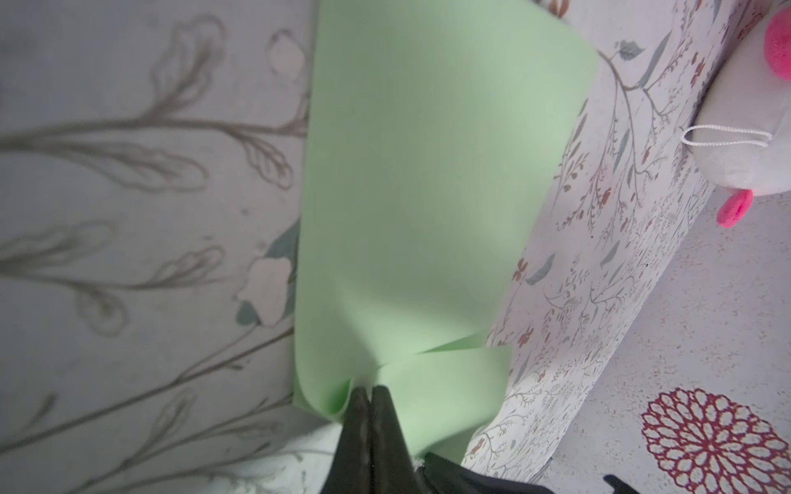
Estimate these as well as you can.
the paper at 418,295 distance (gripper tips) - 39 mm
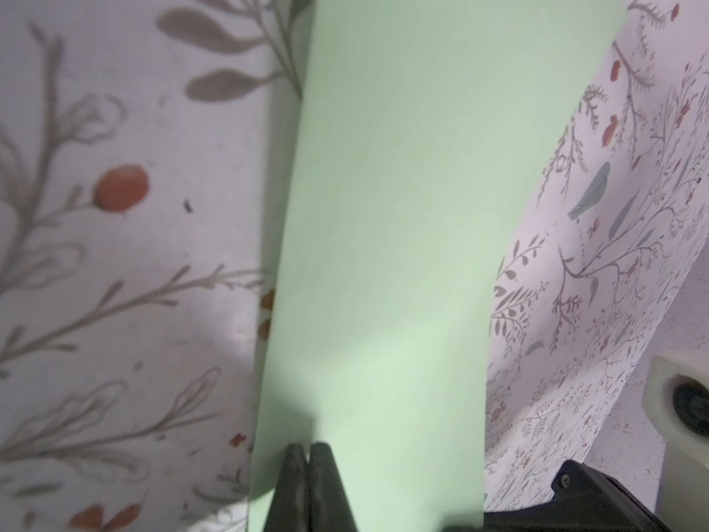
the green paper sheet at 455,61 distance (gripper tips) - 102 mm
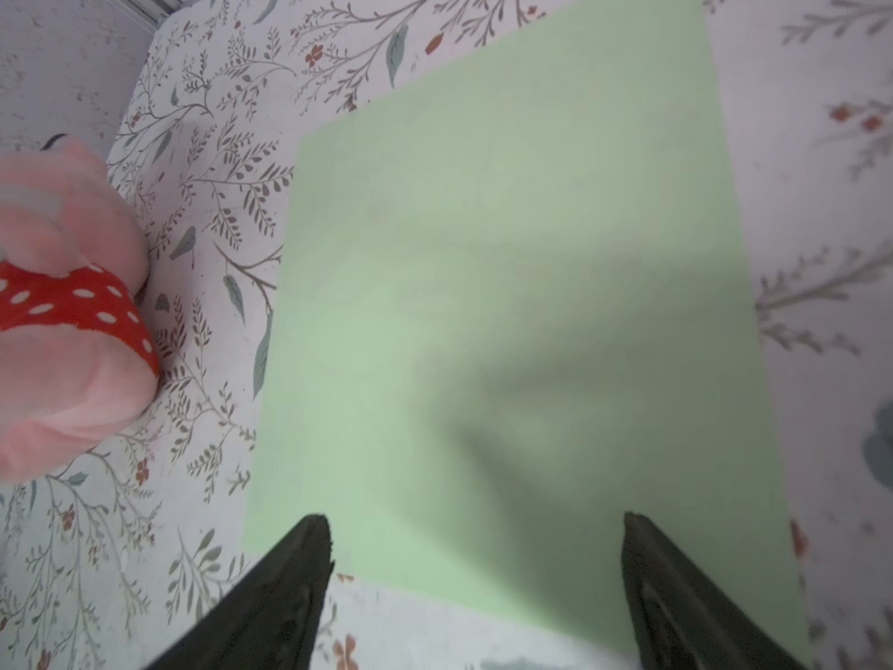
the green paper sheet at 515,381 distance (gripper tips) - 45 mm
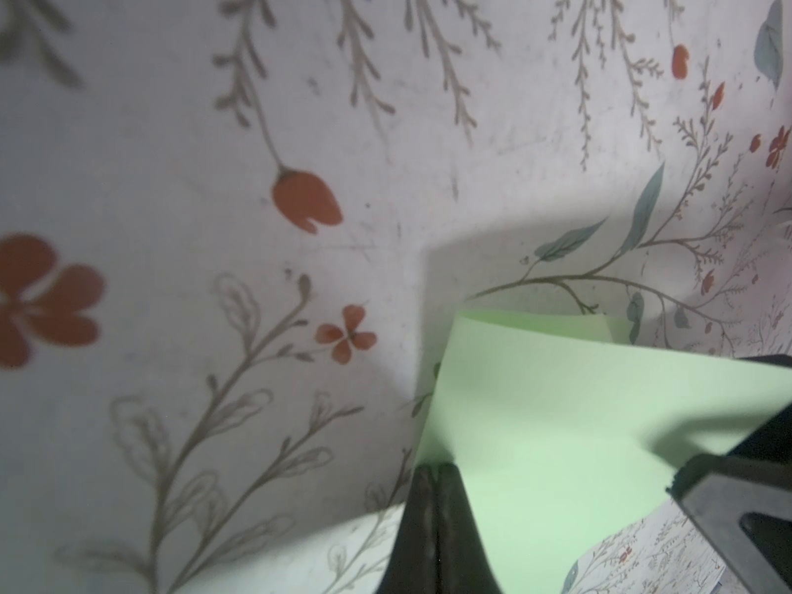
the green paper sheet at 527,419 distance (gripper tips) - 32 mm
